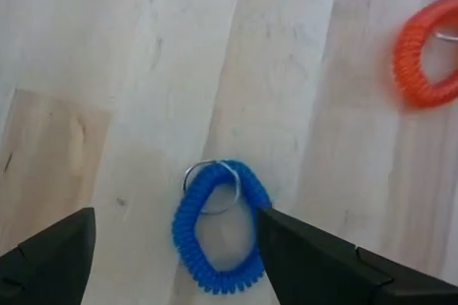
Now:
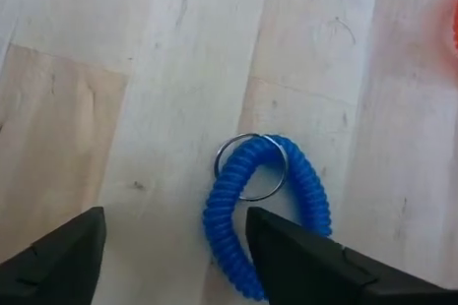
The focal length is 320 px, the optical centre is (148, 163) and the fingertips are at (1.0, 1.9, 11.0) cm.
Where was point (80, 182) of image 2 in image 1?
[73, 199]
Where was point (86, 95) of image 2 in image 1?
[77, 129]
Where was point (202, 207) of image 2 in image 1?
[171, 219]
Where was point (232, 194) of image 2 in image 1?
[195, 209]
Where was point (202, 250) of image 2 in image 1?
[172, 254]
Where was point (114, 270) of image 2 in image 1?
[101, 271]
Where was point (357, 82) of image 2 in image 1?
[307, 111]
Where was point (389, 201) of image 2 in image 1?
[333, 212]
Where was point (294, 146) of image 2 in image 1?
[247, 169]
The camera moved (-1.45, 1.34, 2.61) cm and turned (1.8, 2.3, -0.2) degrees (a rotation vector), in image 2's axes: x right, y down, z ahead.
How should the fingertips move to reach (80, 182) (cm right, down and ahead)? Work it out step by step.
Match in image 1: (73, 199)
Lens distortion: small
Corrected for the turn = (73, 199) rotated by (-1.8, -2.3, 0.2) degrees = (59, 209)
Shift in y = 209 − 182 = 27 px
Pixels from centre = 209 − 163 = 46 px
Depth = (focal length × move down − pixels from centre × move ahead) ÷ shift = (320 × 1.34 − 46 × 2.61) ÷ 27 = (428.8 − 120.06) ÷ 27 = 308.74 ÷ 27 = 11.4 cm
Right of the camera = (x − centre x) × depth ÷ focal length = (80 − 148) × 11.4 ÷ 320 = -2.4 cm
Down from the camera = (y − centre y) × depth ÷ focal length = (182 − 163) × 11.4 ÷ 320 = 0.7 cm
From the fingertips = (right, down, depth) − fingertips = (-2.4, 0.7, 11.4) − (1.0, 1.9, 11.0) = (-3.4, -1.2, 0.4) cm
Is that point where the fingertips would close? maybe
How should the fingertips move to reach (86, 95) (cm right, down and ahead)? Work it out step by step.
Match in image 1: (77, 129)
Lens distortion: small
Corrected for the turn = (77, 129) rotated by (-1.8, -2.3, 0.2) degrees = (64, 139)
Shift in y = 139 − 95 = 44 px
Pixels from centre = 139 − 163 = -24 px
Depth = (focal length × move down − pixels from centre × move ahead) ÷ shift = (320 × 1.34 − (-24) × 2.61) ÷ 44 = (428.8 − (-62.64)) ÷ 44 = 491.44 ÷ 44 = 11.2 cm
Right of the camera = (x − centre x) × depth ÷ focal length = (86 − 148) × 11.2 ÷ 320 = -2.2 cm
Down from the camera = (y − centre y) × depth ÷ focal length = (95 − 163) × 11.2 ÷ 320 = -2.4 cm
From the fingertips = (right, down, depth) − fingertips = (-2.2, -2.4, 11.2) − (1.0, 1.9, 11.0) = (-3.2, -4.3, 0.2) cm
Is that point where the fingertips would close? no
